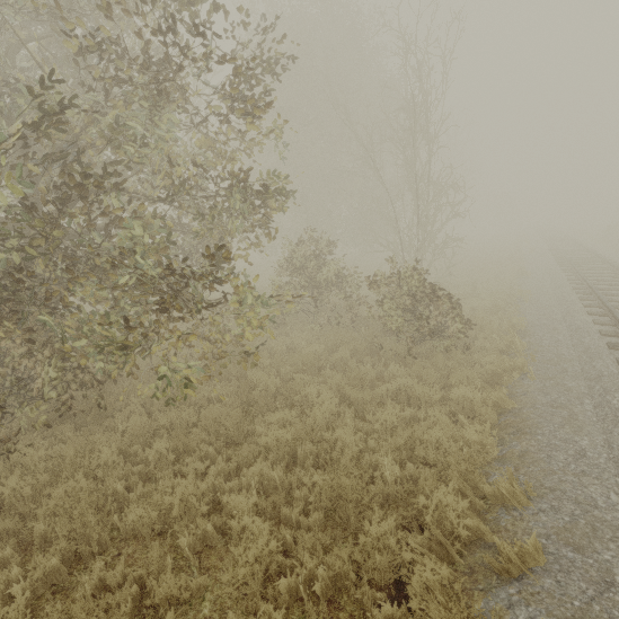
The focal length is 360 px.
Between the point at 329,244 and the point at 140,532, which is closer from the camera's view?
the point at 140,532

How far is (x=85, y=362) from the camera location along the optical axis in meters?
4.85

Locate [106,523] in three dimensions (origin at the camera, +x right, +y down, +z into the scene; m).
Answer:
(-2.40, 2.54, 4.05)

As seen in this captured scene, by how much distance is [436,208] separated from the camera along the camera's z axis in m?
14.6

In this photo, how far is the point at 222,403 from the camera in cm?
704

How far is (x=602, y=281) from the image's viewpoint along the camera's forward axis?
15064 millimetres

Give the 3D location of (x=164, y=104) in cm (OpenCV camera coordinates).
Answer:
(-243, -340, 601)

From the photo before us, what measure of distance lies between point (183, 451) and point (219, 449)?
58cm

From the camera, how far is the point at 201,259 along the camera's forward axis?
10755 millimetres

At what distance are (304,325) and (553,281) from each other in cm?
1150

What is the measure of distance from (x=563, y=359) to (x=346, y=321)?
5513 mm

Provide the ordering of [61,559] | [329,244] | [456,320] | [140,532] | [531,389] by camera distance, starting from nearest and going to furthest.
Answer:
[61,559]
[140,532]
[531,389]
[456,320]
[329,244]

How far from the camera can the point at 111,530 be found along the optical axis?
4401mm

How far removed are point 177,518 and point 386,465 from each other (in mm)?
2776

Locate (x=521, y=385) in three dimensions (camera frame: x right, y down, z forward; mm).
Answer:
(4047, 1468, 7098)

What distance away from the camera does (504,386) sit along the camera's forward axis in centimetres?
740

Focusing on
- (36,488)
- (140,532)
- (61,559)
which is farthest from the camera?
(36,488)

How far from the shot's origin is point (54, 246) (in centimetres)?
510

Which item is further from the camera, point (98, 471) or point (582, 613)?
point (98, 471)

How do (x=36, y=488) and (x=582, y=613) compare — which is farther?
(x=36, y=488)

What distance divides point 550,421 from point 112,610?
6.12 metres

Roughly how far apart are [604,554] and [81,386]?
25.3 feet
